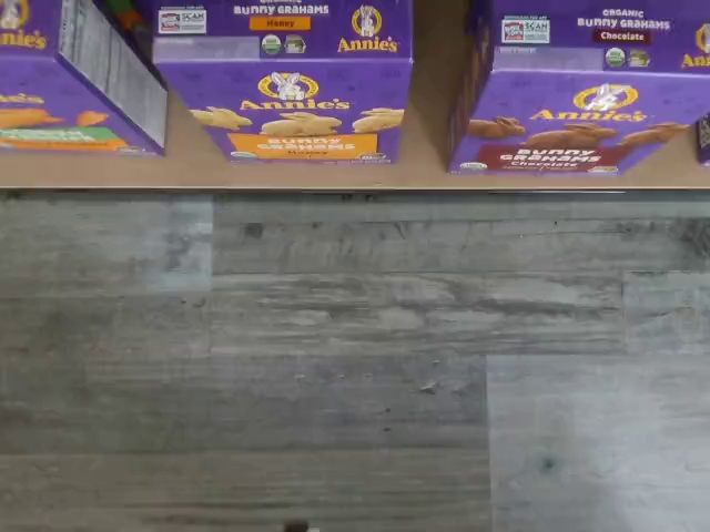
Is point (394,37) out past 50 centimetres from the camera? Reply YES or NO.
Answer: NO
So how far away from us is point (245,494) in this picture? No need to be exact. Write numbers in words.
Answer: fifty-nine centimetres
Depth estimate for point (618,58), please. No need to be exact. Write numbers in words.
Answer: thirty-five centimetres
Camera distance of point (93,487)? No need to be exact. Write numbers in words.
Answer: fifty-nine centimetres
